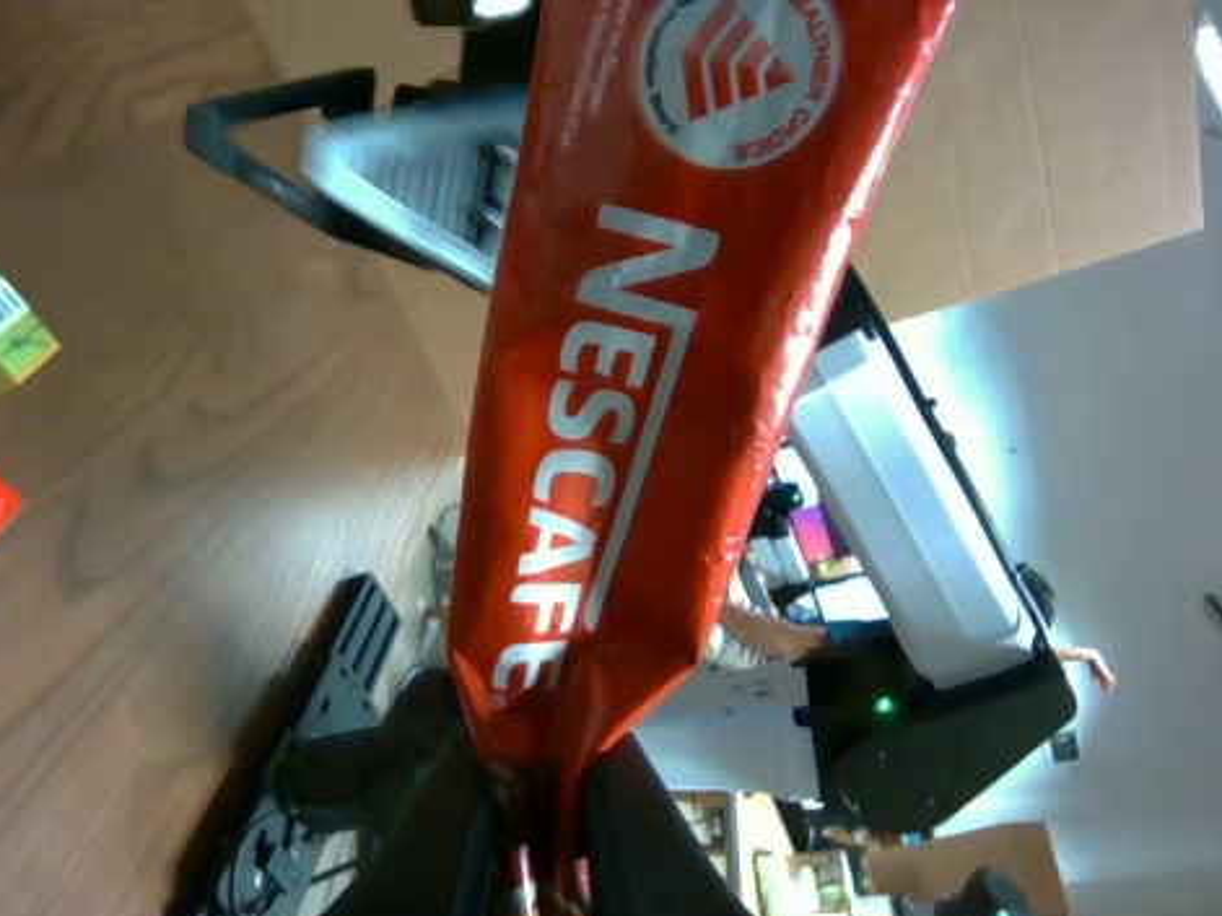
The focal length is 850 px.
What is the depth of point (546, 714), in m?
0.082
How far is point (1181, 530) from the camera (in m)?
3.495
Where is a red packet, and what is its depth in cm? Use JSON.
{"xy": [717, 105], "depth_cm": 6.9}
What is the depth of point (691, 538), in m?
0.079
